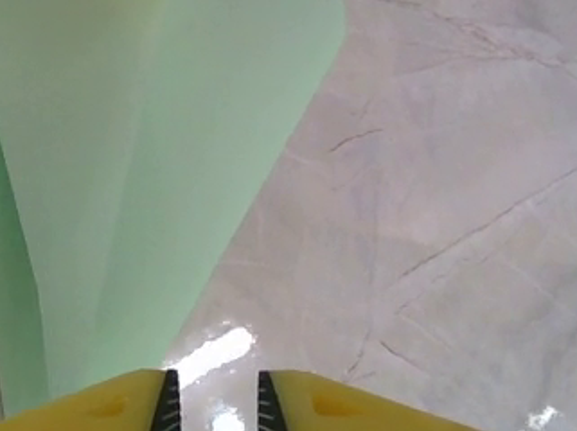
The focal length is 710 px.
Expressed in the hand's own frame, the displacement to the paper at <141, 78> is 2 cm to the left, 2 cm up and 7 cm forward.
